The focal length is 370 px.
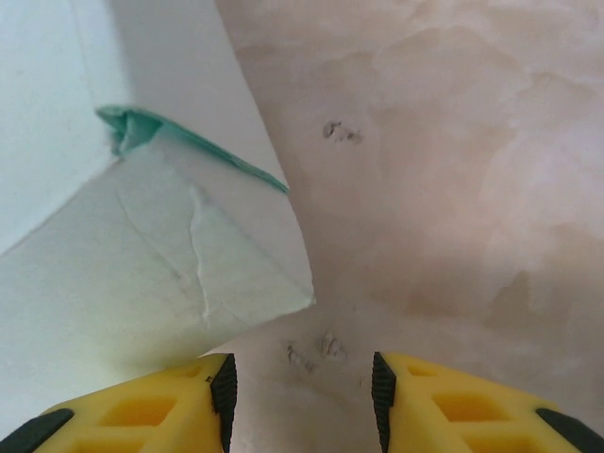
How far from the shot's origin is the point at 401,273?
113 millimetres

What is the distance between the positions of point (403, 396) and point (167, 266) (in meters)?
0.05

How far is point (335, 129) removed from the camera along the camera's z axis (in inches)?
5.03

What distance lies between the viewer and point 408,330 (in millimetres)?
110

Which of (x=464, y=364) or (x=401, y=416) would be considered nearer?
(x=401, y=416)

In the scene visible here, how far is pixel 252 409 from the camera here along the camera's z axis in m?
0.11

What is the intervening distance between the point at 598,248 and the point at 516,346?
36mm

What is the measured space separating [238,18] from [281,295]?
123mm

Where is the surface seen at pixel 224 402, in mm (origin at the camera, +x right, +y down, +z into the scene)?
(-18, 39, 84)

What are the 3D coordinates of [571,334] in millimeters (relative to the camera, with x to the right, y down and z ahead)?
(74, 29, 101)

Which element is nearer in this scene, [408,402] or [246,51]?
[408,402]

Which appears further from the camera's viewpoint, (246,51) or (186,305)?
(246,51)

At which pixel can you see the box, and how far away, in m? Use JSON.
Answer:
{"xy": [171, 265], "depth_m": 0.064}

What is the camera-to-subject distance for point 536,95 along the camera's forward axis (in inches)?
4.55

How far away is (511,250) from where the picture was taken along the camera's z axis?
0.355ft

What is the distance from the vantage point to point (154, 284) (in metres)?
0.07

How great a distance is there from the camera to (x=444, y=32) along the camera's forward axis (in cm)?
12.7

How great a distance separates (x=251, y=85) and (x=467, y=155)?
81mm
